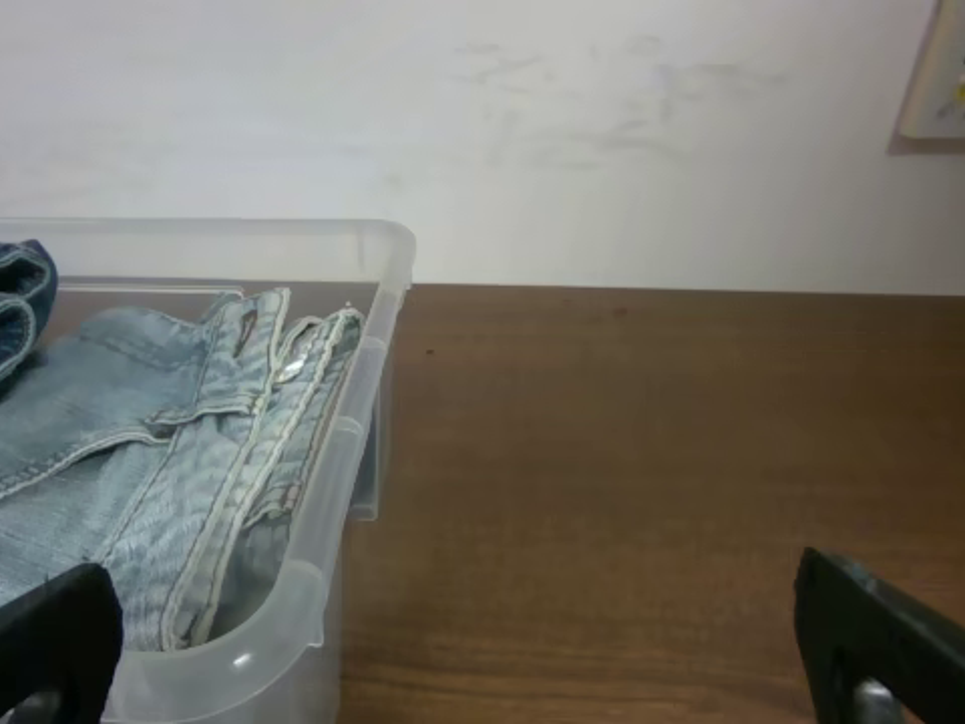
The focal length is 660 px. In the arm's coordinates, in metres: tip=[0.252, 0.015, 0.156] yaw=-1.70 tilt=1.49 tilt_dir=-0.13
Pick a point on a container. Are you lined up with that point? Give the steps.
Container: pixel (262, 674)
Going straight down, the gripper lands: below the picture
Error right in the picture ≈ -0.032 m
Error up in the picture ≈ 0.014 m
Picture right, in the arm's axes = (cos(yaw), sin(yaw)) = (cos(-1.70), sin(-1.70)) = (-0.129, -0.992)
Picture up, in the arm's axes = (-sin(yaw), cos(yaw)) = (0.992, -0.129)
Move = error right × picture right + error up × picture up = -0.032 × (-0.129, -0.992) + 0.014 × (0.992, -0.129) = (0.018, 0.030) m
Target = tip + move = (0.252, 0.015) + (0.018, 0.030) = (0.270, 0.045) m
Length of the move = √(0.018² + 0.030²) = 0.035 m
Lined up (within 0.02 m)? 0.035 ≥ 0.02, so no
